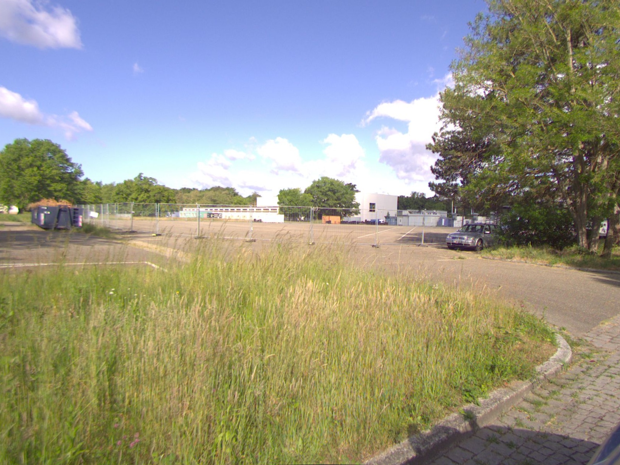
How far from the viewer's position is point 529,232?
57.4ft

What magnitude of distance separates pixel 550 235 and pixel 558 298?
11066 mm

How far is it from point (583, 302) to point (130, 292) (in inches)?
314

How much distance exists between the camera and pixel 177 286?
201 inches

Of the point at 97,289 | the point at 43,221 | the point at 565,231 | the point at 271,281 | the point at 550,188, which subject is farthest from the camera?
the point at 43,221

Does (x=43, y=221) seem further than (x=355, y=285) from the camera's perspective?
Yes

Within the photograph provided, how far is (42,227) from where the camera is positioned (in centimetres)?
2638

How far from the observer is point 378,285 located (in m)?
6.32

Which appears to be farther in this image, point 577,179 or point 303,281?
point 577,179

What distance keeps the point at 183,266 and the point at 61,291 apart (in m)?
1.46

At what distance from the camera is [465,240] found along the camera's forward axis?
19311 mm

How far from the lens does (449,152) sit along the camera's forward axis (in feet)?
78.0

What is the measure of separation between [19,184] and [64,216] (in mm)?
45460

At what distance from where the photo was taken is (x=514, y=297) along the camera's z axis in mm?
7656

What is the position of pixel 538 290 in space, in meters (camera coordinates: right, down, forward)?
(5.18, 1.27, 8.51)

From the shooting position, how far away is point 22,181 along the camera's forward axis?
61.8 meters

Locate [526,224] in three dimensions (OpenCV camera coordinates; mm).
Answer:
(10007, -356, 17302)

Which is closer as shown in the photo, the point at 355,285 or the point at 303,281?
the point at 303,281

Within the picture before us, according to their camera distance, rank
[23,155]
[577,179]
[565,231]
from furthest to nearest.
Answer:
[23,155], [565,231], [577,179]

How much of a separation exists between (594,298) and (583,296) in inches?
8.7

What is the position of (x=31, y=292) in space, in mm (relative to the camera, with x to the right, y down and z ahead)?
(-3091, 639, 4432)

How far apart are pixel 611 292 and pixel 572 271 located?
4244 mm

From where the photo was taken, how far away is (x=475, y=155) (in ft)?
75.9
